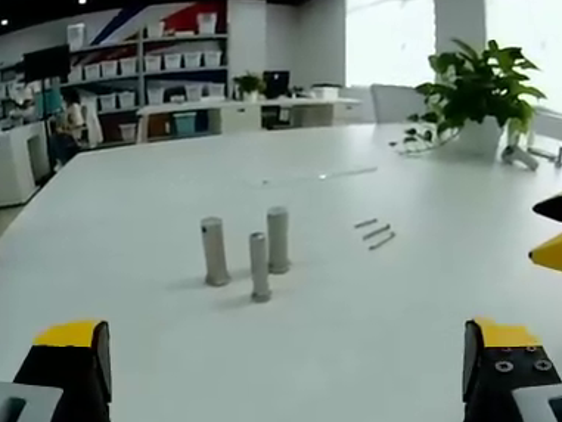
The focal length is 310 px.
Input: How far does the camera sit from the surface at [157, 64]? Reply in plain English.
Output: Roughly 442 centimeters.
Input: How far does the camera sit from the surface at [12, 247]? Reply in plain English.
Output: Roughly 32 centimeters.
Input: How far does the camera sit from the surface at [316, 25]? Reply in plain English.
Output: Roughly 472 centimeters.
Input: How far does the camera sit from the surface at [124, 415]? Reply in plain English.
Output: Roughly 15 centimeters.
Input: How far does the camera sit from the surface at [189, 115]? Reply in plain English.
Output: Roughly 463 centimeters.
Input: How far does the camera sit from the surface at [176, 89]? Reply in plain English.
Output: Roughly 469 centimeters.
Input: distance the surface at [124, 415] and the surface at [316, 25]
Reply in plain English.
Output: 570 centimeters or so.
